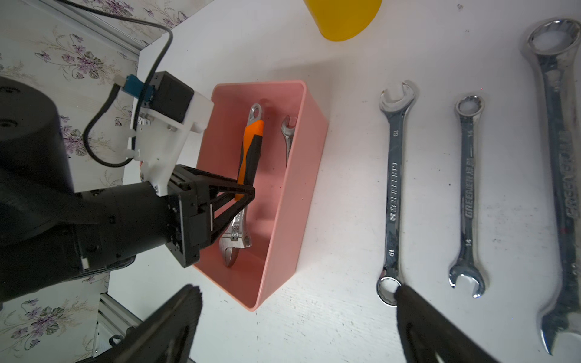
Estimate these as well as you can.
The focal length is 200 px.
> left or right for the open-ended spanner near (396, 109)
right
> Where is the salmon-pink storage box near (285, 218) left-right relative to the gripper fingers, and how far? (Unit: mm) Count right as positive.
-7
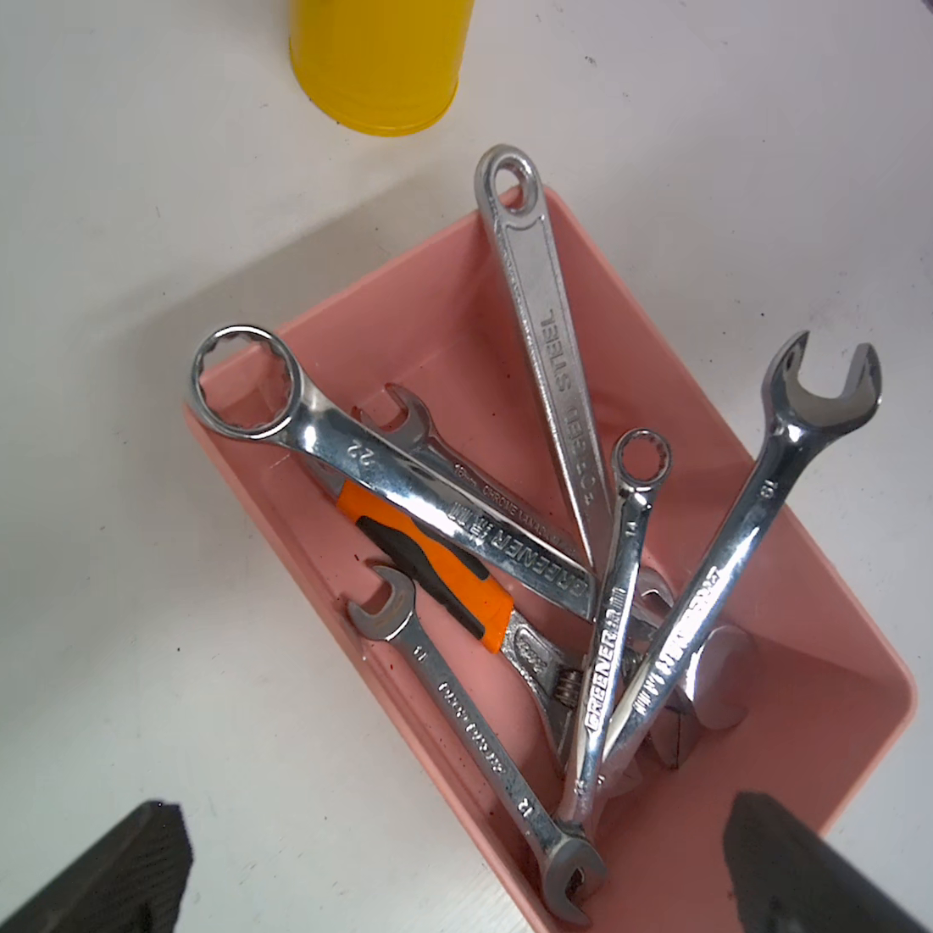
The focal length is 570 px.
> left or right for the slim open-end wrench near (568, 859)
right
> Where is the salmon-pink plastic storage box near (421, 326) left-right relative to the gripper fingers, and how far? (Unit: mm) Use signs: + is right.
-17
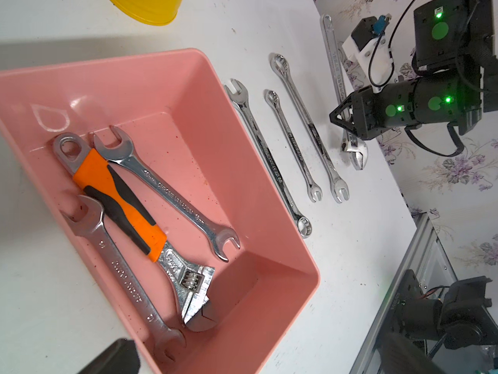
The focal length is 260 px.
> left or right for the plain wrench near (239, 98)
left
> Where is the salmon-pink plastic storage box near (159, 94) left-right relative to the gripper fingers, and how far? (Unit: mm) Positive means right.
-99
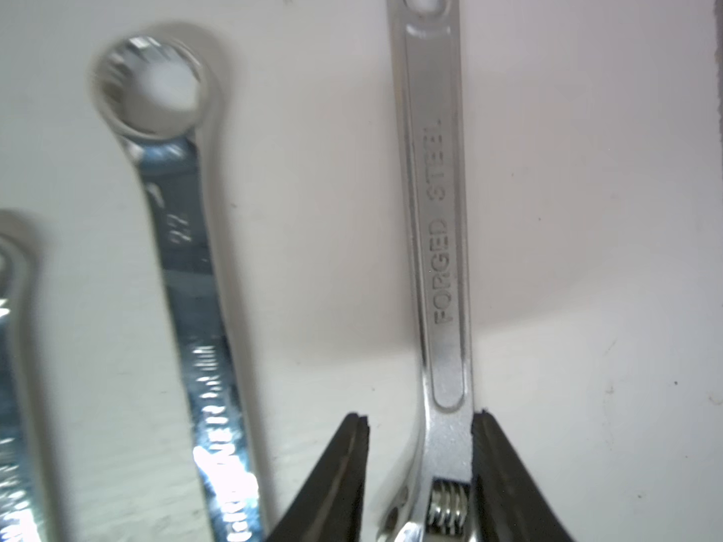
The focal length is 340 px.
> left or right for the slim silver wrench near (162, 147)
left
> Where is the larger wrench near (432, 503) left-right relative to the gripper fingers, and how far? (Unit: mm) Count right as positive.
+8
